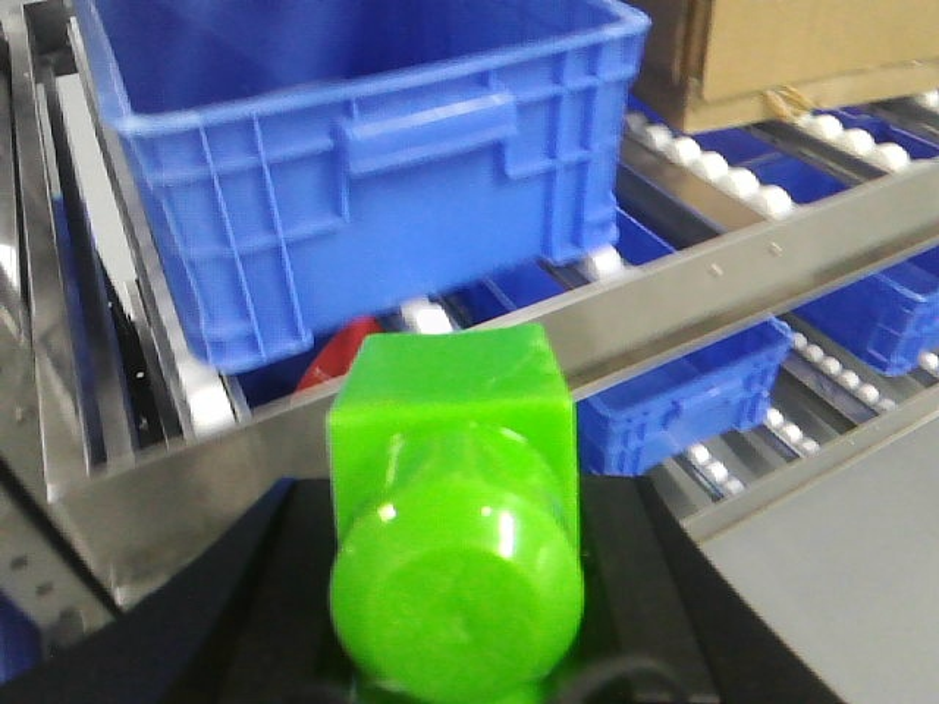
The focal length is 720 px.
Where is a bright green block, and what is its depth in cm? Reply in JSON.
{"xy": [446, 427], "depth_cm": 9.6}
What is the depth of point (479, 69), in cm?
40.9
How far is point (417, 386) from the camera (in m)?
0.10
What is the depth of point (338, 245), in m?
0.46
